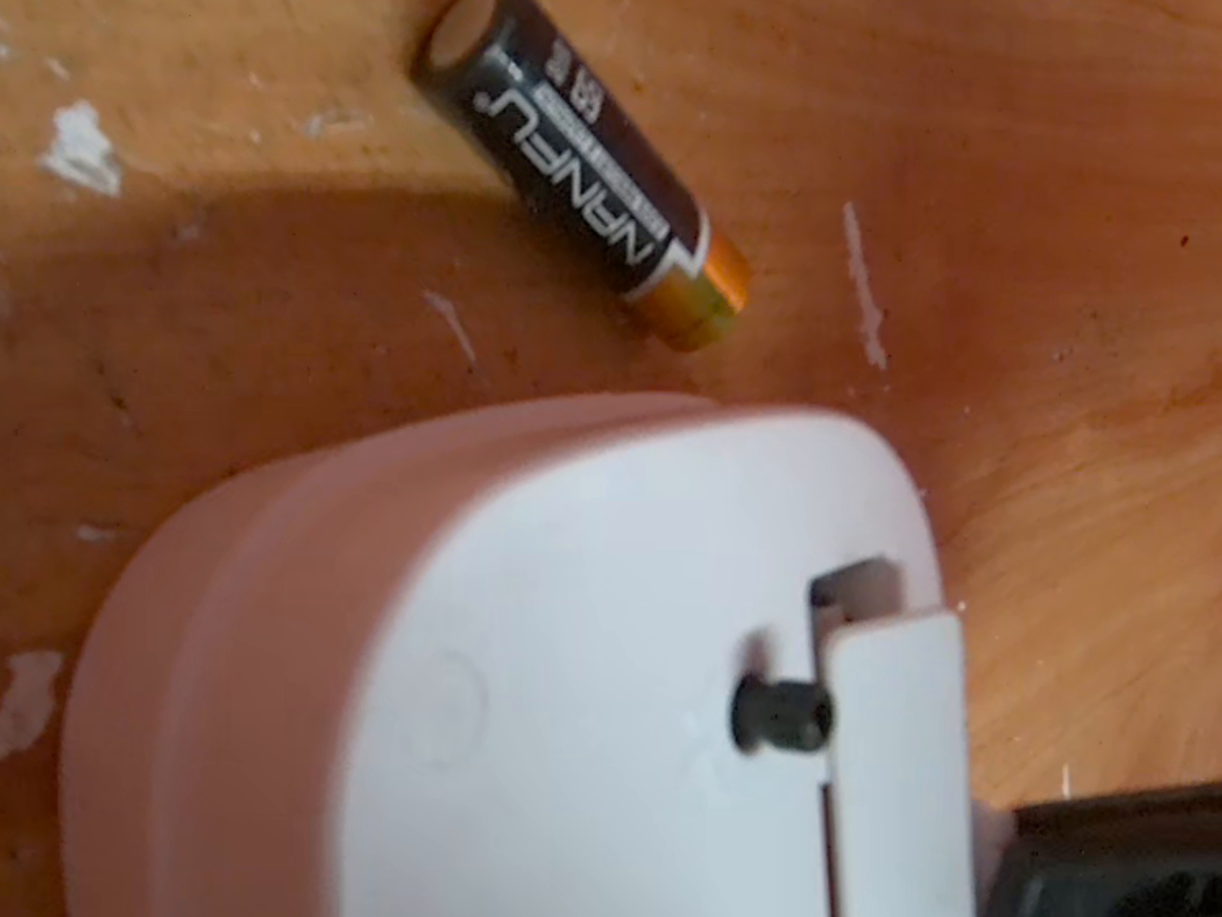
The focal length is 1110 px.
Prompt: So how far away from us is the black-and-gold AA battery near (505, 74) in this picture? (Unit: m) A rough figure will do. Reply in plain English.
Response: From where the picture was taken, the black-and-gold AA battery near (505, 74) is about 0.11m away.

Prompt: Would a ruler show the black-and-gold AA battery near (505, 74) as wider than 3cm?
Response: No.

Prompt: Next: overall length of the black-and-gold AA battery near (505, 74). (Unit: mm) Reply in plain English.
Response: Tip to tip, the black-and-gold AA battery near (505, 74) measures about 50mm.

